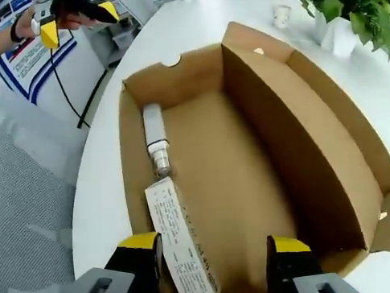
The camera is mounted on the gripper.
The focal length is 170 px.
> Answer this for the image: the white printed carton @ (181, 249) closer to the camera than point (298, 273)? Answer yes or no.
No.
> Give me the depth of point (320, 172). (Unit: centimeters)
11.1 centimeters.
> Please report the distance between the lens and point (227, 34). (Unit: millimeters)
204 millimeters.
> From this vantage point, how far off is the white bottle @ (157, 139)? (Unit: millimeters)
218 millimeters.
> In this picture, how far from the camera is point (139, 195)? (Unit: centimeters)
14.4 centimeters.
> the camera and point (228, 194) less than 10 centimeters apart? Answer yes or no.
No.
